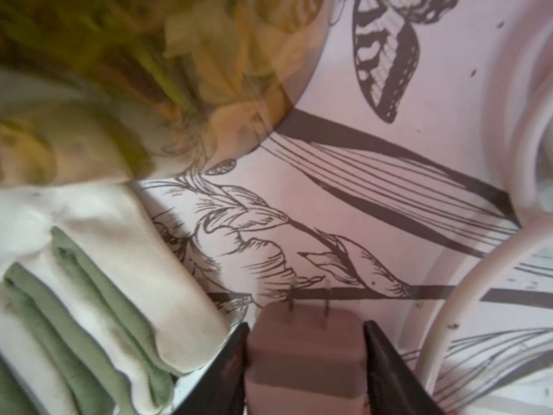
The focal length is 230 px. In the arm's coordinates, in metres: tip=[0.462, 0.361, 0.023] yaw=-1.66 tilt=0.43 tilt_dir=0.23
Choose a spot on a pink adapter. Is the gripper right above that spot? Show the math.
Pink adapter: at (304, 353)
Going straight down, the gripper lands at: (308, 336)
Offset right in the picture ≈ 0.002 m
Offset up in the picture ≈ 0.005 m, after correcting for the viewing angle (in raw pixels, the point is below the landing spot)
Picture right, in the arm's axes = (cos(yaw), sin(yaw)) = (cos(-1.66), sin(-1.66)) = (-0.089, -0.996)
Picture up, in the arm's axes = (-sin(yaw), cos(yaw)) = (0.996, -0.089)
Move = offset right * picture right + offset up * picture up = 0.002 * (-0.089, -0.996) + 0.005 * (0.996, -0.089) = (0.005, -0.002) m
Goal = tip + move = (0.462, 0.361) + (0.005, -0.002) = (0.467, 0.359) m
Length of the move = sqrt(0.005^2 + (-0.002)^2) = 0.005 m
Lined up (within 0.02 m)? 0.005 < 0.02, so yes
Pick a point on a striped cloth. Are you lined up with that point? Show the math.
Striped cloth: at (87, 273)
Going straight down, the gripper lands at: (308, 336)
Offset right in the picture ≈ -0.093 m
Offset up in the picture ≈ 0.022 m
Picture right, in the arm's axes = (cos(yaw), sin(yaw)) = (cos(-1.66), sin(-1.66)) = (-0.089, -0.996)
Picture up, in the arm's axes = (-sin(yaw), cos(yaw)) = (0.996, -0.089)
Move = offset right * picture right + offset up * picture up = -0.093 * (-0.089, -0.996) + 0.022 * (0.996, -0.089) = (0.030, 0.091) m
Goal = tip + move = (0.462, 0.361) + (0.030, 0.091) = (0.492, 0.452) m
Length of the move = sqrt(0.030^2 + 0.091^2) = 0.096 m
Lined up (within 0.02 m)? 0.096 >= 0.02, so no
